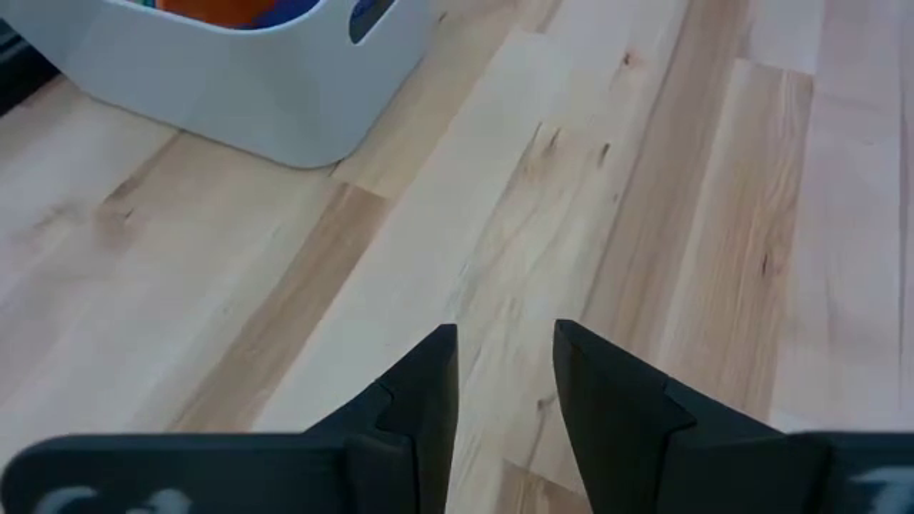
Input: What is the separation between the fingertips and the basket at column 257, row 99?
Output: 5.7 inches
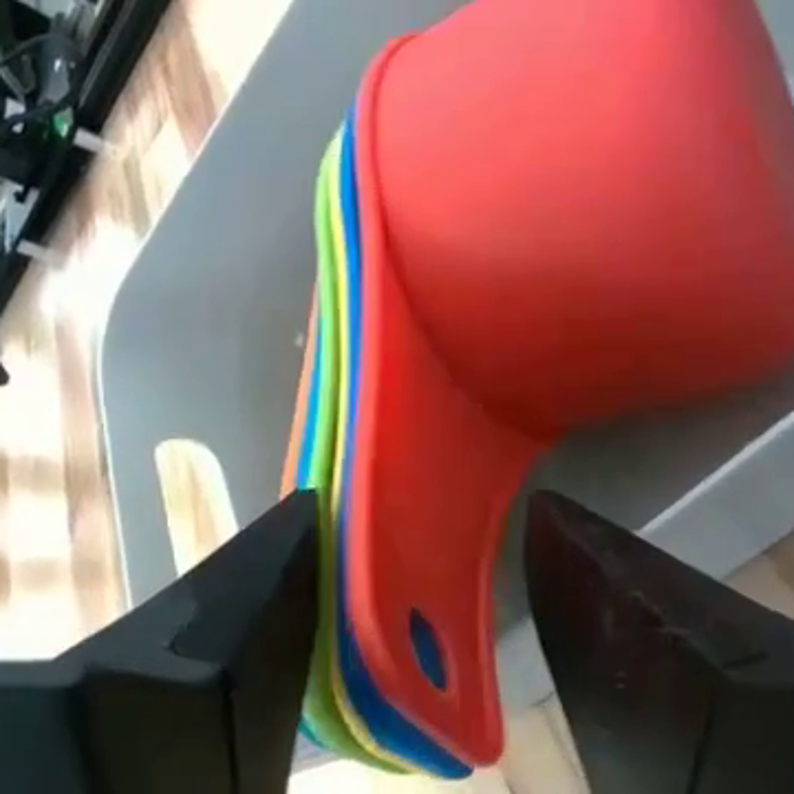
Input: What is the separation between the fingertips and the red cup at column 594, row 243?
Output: 1.9 inches
